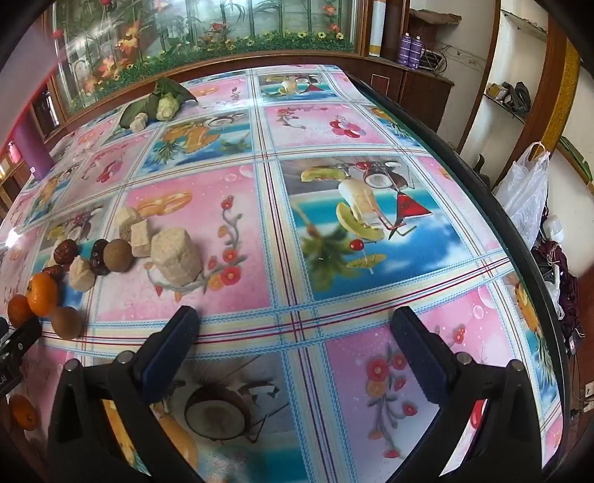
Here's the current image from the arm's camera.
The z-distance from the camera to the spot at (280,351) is 0.10 m.
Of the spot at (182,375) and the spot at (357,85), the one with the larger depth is the spot at (357,85).
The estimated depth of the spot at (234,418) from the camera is 0.08 m.
